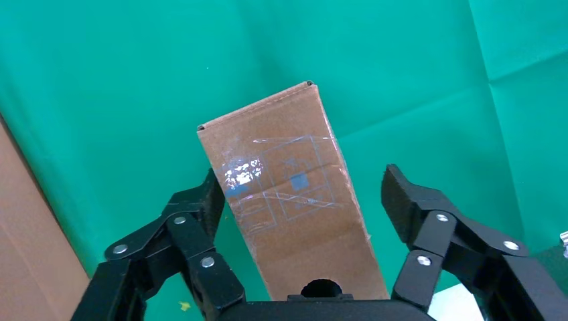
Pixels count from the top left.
Q: Which sits further from the lens, the spot at x=394, y=242 or the spot at x=213, y=37?
(1) the spot at x=213, y=37
(2) the spot at x=394, y=242
A: 2
Q: What is the distance between the camera and the spot at x=265, y=42?
(1) 15.2 cm
(2) 31.6 cm
(3) 7.3 cm
A: 2
Q: How far apart, point to point, are the spot at x=42, y=152 and the spot at x=213, y=37?
(1) 22.5 cm
(2) 13.9 cm
A: 1
